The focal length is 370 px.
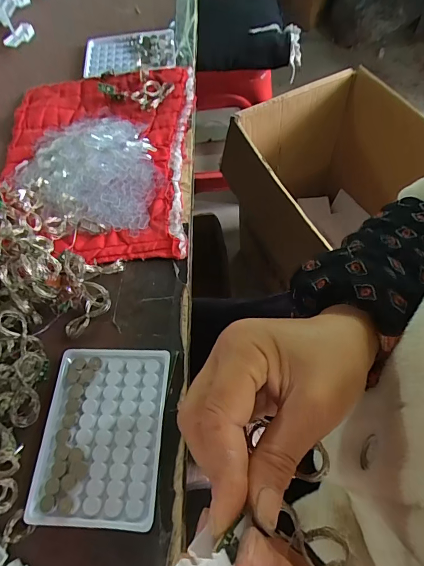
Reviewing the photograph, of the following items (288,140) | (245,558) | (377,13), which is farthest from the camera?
(377,13)

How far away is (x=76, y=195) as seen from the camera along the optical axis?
413 mm

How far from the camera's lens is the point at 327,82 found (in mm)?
824

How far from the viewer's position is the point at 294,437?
0.572ft

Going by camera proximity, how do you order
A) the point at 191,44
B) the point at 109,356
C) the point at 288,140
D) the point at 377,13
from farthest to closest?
the point at 377,13 > the point at 288,140 > the point at 191,44 > the point at 109,356

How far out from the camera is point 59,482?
0.278m

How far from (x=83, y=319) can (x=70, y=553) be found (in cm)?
17.9

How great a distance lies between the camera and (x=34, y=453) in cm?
30.6

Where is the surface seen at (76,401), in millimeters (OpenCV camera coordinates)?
(-112, 98, 310)

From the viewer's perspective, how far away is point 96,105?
0.500 m

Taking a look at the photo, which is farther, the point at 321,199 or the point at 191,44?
the point at 321,199

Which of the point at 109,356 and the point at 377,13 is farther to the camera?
the point at 377,13

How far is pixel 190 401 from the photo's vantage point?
189mm

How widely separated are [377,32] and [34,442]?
203.9 cm

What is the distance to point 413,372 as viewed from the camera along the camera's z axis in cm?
19.9

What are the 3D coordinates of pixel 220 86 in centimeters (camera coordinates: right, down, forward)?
(2.3, -52.1, 99.2)

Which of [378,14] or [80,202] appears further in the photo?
[378,14]

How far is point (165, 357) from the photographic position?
0.326 metres

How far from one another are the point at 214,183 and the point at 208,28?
1.564 feet

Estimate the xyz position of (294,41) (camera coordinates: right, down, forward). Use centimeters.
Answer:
(19.8, -57.9, 89.7)

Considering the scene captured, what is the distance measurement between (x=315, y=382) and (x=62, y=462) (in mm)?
213

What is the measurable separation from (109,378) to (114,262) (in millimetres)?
119

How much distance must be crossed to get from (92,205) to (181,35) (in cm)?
35.7
